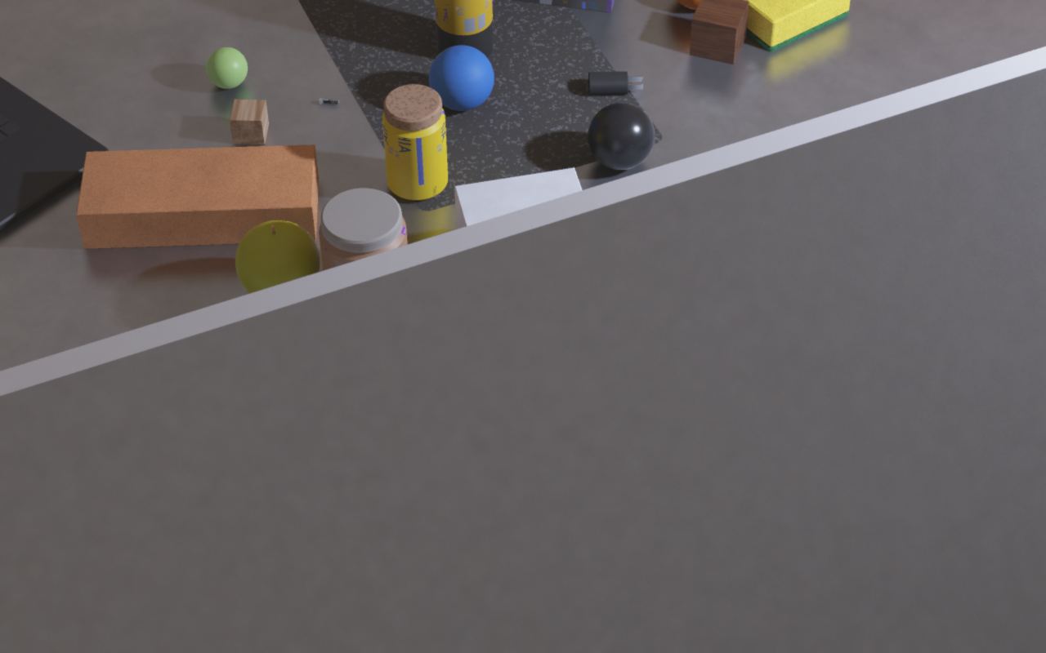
Measured from the camera, the closer of pixel (353, 280) and the box at pixel (194, 194) is pixel (353, 280).
Measured from the camera, the jar at pixel (415, 142) is 2.0 metres away.
The direct distance between pixel (402, 142) and the box at pixel (194, 194) works out to 0.2 metres.
From the lens, the ball at pixel (226, 68) is about 2.1 metres away.
Pixel (49, 419) and the jar at pixel (415, 142) sit about 0.7 metres from each other.
The Euclidean distance from pixel (809, 6) to the ball at pixel (226, 68) measures 0.6 metres.
Between pixel (354, 122) and the block at pixel (719, 29), the distance is 0.4 metres.
From the lens, pixel (809, 6) is about 2.2 metres away.
